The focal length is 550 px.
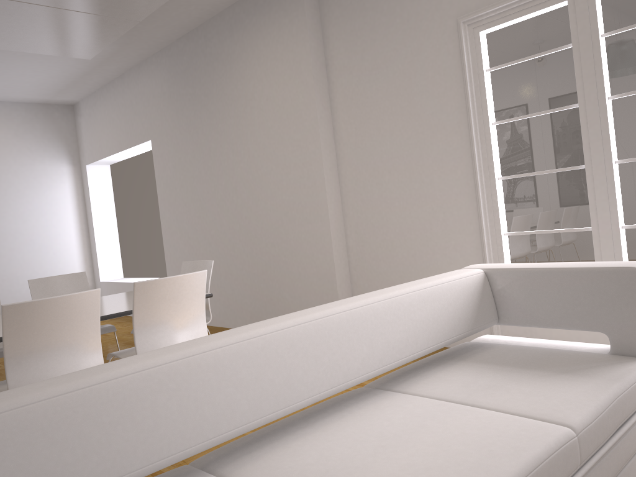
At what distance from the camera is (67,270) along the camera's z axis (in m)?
8.98

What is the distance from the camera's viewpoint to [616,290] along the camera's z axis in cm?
210

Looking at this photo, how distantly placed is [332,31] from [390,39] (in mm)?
697

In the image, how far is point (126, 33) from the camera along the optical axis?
629 cm

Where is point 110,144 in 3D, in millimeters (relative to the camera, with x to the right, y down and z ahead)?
(-3121, -1244, 8298)

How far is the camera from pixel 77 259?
910 centimetres

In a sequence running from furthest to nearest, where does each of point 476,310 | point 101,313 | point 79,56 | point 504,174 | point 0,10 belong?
point 79,56
point 0,10
point 504,174
point 101,313
point 476,310

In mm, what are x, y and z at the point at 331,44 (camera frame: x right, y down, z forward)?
(123, -1682, 5075)

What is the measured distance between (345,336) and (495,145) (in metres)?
2.71

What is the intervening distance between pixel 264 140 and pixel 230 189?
83 cm

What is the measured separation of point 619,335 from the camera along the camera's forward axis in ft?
6.93

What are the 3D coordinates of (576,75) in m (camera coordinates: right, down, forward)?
(1.66, -0.98, 3.55)

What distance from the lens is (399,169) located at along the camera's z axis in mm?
4652

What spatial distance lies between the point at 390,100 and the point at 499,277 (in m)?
2.55

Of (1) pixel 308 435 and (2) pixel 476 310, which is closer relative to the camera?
(1) pixel 308 435

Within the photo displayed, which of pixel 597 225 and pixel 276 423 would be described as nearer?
pixel 276 423

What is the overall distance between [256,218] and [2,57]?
148 inches

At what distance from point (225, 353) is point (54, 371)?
171 centimetres

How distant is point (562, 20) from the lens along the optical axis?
11.9 ft

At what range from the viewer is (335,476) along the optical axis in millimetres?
1358

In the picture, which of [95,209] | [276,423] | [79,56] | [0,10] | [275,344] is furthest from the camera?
[95,209]

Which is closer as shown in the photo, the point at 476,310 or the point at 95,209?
the point at 476,310

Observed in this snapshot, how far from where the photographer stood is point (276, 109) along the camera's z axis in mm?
5444
